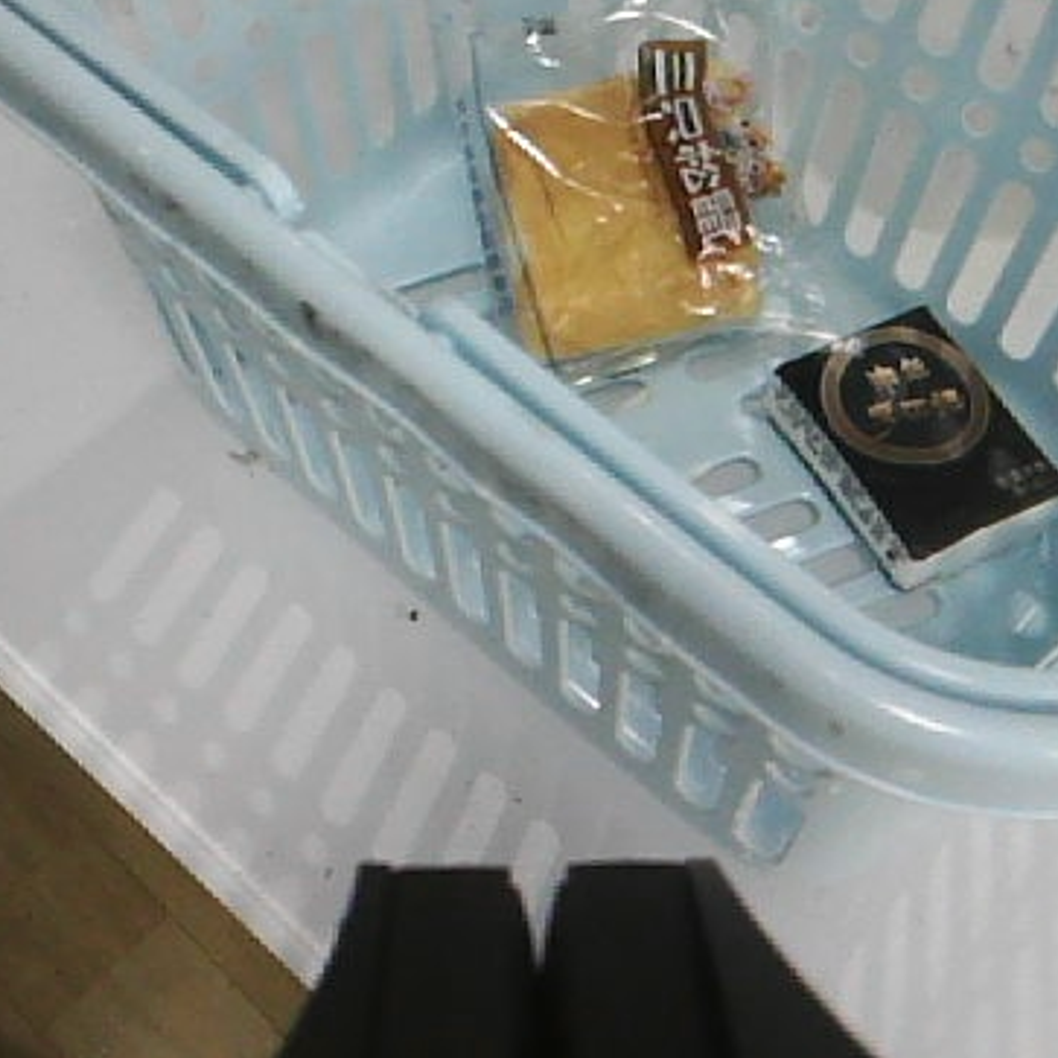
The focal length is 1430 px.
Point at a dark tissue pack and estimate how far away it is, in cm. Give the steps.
Location: (887, 412)
Edges: (840, 341), (993, 550)
Size in pixels = √((993 - 840)² + (550 - 341)²) = 259 px
True size ≈ 7.5 cm
Distance = focal length × true size / size in pixels = 1430 × 7.5 / 259 = 41.4 cm
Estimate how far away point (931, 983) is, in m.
0.372
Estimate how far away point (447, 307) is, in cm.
23.7
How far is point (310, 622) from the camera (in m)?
0.416
